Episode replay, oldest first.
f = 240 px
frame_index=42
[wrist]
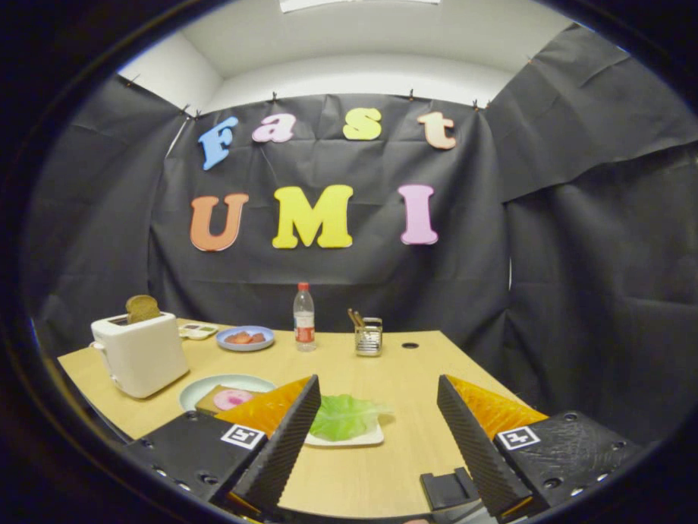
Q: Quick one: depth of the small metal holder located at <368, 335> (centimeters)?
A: 67.0 cm
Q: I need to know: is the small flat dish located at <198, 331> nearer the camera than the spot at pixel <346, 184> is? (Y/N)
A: Y
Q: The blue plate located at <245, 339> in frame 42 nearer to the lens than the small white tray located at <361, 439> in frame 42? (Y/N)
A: N
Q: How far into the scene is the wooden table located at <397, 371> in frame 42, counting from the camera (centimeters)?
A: 53.6 cm
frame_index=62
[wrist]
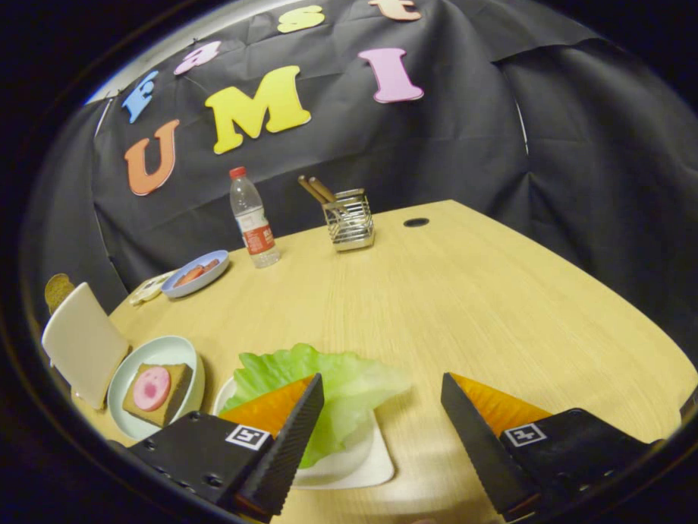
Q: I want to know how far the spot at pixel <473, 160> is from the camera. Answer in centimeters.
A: 68.3 cm
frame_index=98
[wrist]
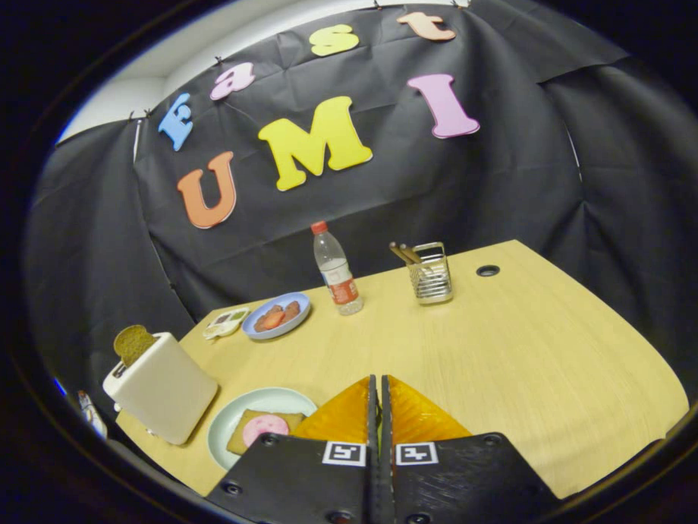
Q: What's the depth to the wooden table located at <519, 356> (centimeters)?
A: 24.9 cm
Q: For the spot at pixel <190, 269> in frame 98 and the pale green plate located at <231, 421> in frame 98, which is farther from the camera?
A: the spot at pixel <190, 269> in frame 98
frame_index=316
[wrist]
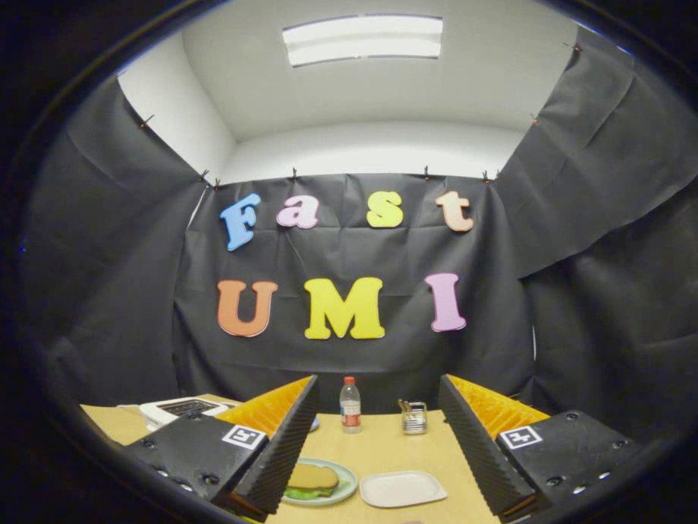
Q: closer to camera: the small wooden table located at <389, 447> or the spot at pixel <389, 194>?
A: the small wooden table located at <389, 447>
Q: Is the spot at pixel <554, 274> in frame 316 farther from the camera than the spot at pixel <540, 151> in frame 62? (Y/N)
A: Y
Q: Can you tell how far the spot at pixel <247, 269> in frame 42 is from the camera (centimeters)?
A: 105.8 cm
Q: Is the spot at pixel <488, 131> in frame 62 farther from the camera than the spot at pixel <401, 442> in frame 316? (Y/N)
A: Y
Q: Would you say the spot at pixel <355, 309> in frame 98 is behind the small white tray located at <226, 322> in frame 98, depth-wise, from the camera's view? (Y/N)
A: N
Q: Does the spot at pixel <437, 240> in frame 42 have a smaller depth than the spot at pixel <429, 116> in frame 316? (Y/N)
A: Y
